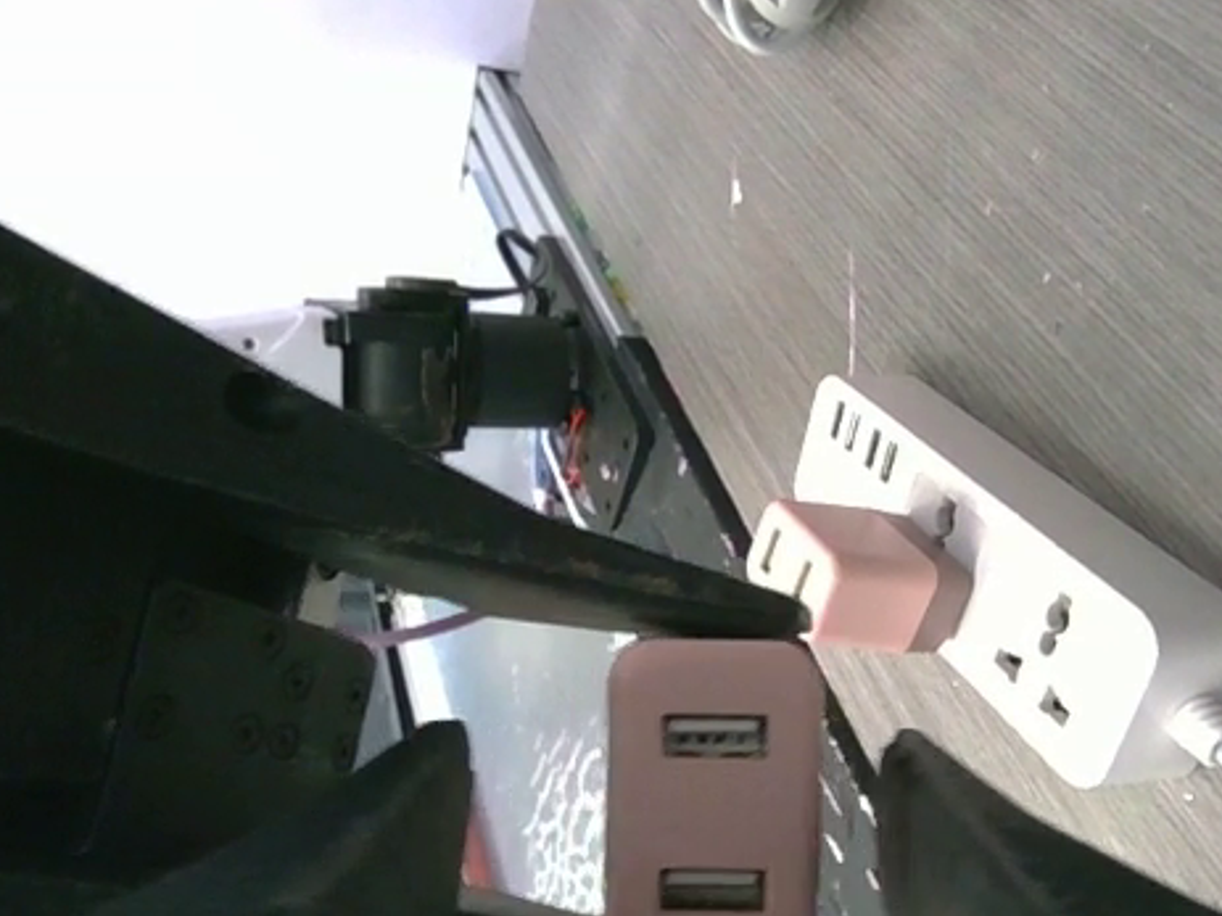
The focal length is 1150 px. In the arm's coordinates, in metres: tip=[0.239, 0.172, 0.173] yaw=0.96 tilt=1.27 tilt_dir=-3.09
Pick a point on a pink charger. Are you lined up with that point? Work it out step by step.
Pink charger: at (851, 595)
Going straight down, the gripper lands at: (665, 751)
Gap right in the picture ≈ -0.102 m, after correcting for the viewing angle (in raw pixels, the point is right of the landing spot)
Gap up in the picture ≈ 0.020 m
Picture right, in the arm's axes = (cos(yaw), sin(yaw)) = (cos(0.96), sin(0.96)) = (0.574, 0.819)
Picture up, in the arm's axes = (-sin(yaw), cos(yaw)) = (-0.819, 0.574)
Move = gap right × picture right + gap up × picture up = -0.102 × (0.574, 0.819) + 0.020 × (-0.819, 0.574) = (-0.075, -0.072) m
Target = tip + move = (0.239, 0.172) + (-0.075, -0.072) = (0.164, 0.100) m
Length of the move = √((-0.075)² + (-0.072)²) = 0.104 m
Lined up (within 0.02 m)? 0.104 ≥ 0.02, so no
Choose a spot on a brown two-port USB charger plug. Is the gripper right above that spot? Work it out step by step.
Brown two-port USB charger plug: at (716, 811)
Going straight down, the gripper lands at: (665, 751)
Gap right in the picture ≈ 0.018 m
Gap up in the picture ≈ -0.005 m
Picture right, in the arm's axes = (cos(yaw), sin(yaw)) = (cos(0.96), sin(0.96)) = (0.574, 0.819)
Picture up, in the arm's axes = (-sin(yaw), cos(yaw)) = (-0.819, 0.574)
Move = gap right × picture right + gap up × picture up = 0.018 × (0.574, 0.819) + (-0.005) × (-0.819, 0.574) = (0.014, 0.012) m
Target = tip + move = (0.239, 0.172) + (0.014, 0.012) = (0.253, 0.184) m
Length of the move = √(0.014² + 0.012²) = 0.018 m
Lined up (within 0.02 m)? 0.018 < 0.02, so yes
